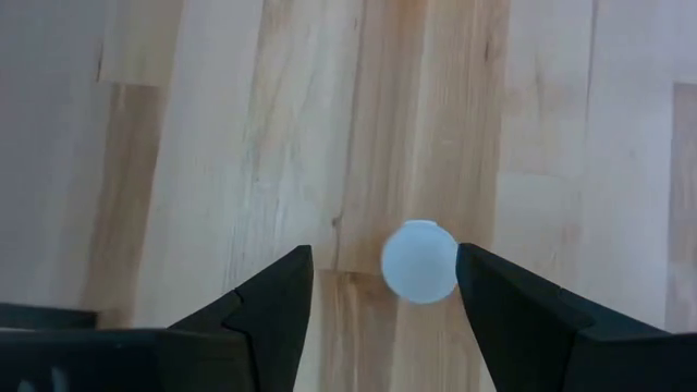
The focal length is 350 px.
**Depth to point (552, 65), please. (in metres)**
0.184 metres.

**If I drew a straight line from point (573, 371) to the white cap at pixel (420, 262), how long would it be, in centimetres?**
5.9 centimetres.

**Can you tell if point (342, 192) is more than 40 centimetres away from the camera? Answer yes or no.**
No.

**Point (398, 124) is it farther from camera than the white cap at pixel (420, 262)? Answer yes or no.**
Yes.

